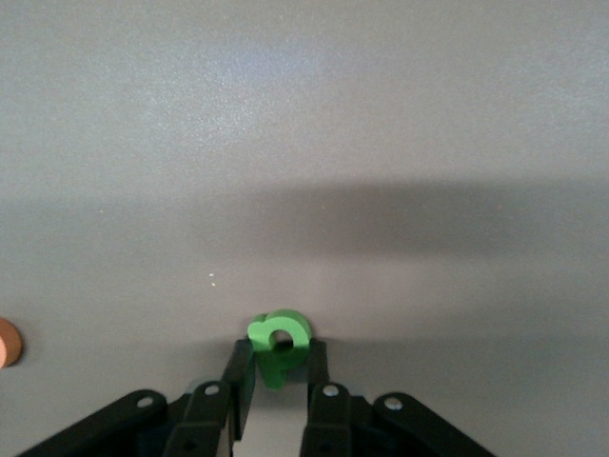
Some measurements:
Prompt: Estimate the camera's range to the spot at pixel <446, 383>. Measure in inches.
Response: 6.3 in from the camera.

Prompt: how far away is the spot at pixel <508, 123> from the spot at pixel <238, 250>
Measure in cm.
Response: Roughly 11.8 cm in a straight line.

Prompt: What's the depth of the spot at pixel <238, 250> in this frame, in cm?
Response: The depth is 15.6 cm.

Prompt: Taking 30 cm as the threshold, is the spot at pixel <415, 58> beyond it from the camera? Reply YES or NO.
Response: NO

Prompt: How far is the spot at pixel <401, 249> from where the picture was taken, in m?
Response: Estimated at 0.151 m.

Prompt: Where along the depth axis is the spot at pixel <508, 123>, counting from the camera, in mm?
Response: Approximately 140 mm.

